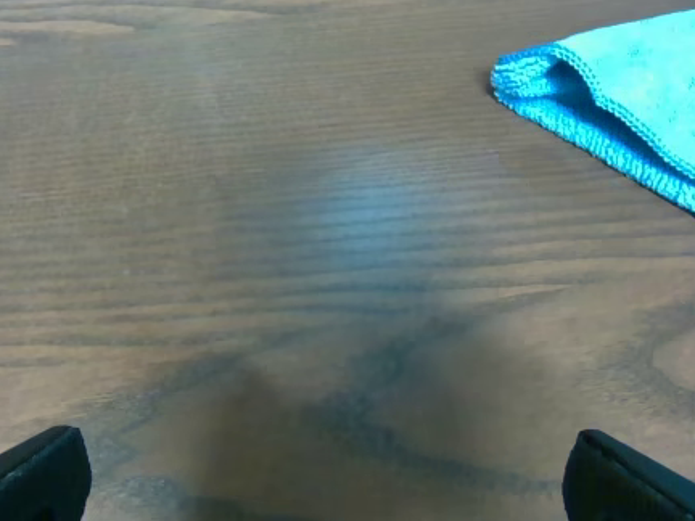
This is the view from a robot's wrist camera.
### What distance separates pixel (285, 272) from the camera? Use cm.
That's 21.2 centimetres.

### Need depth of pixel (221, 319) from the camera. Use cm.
It's roughly 20.1 centimetres from the lens.

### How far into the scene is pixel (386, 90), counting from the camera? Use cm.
It's about 25.9 centimetres away.

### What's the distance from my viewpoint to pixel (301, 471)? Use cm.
It's about 17.8 centimetres away.

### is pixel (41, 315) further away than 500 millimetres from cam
No.

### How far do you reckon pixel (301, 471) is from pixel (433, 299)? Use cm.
Approximately 8.2 centimetres.

